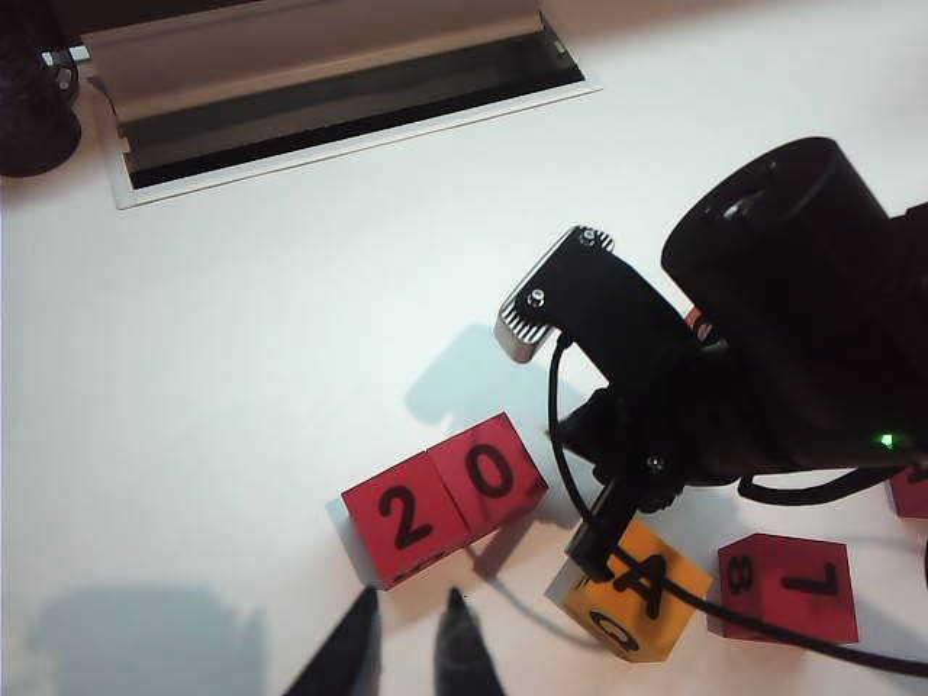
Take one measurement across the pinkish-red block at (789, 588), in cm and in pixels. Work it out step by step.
True span: about 4.7 cm
Opposite edges: (784, 627), (796, 537)
Span in the image = sqrt((796 - 784)^2 + (627 - 537)^2) = 91 px
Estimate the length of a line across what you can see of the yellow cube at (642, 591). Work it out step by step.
True span: about 6.6 cm
Opposite edges: (603, 642), (675, 551)
Span in the image = sqrt((675 - 603)^2 + (642 - 551)^2) = 116 px
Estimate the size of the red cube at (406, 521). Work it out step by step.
True span: about 5.4 cm
Opposite edges: (380, 472), (429, 565)
Span in the image = sqrt((429 - 380)^2 + (565 - 472)^2) = 105 px
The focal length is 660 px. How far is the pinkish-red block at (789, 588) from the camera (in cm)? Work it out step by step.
Distance = focal length * true span / span in the image = 660 * 4.7 / 91 = 34.1 cm
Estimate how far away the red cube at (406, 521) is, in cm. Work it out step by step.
Distance = focal length * true span / span in the image = 660 * 5.4 / 105 = 33.9 cm
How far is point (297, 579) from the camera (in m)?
0.38
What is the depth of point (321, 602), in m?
0.37
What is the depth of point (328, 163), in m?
0.51
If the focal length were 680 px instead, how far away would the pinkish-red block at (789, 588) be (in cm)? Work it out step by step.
Distance = focal length * true span / span in the image = 680 * 4.7 / 91 = 35.1 cm
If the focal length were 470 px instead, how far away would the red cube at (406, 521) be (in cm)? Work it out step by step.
Distance = focal length * true span / span in the image = 470 * 5.4 / 105 = 24.2 cm
